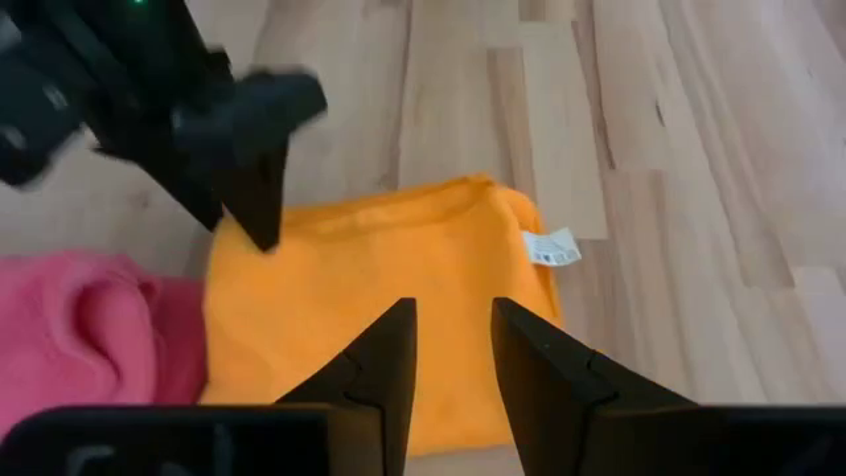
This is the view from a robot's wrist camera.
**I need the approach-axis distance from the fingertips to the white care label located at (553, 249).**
14.9 centimetres

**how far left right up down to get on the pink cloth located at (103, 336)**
left: 17.2 centimetres, down: 6.6 centimetres

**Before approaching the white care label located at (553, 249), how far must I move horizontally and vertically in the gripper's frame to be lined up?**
right: 7.1 centimetres, down: 4.2 centimetres

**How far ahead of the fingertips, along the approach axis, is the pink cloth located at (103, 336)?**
8.9 centimetres

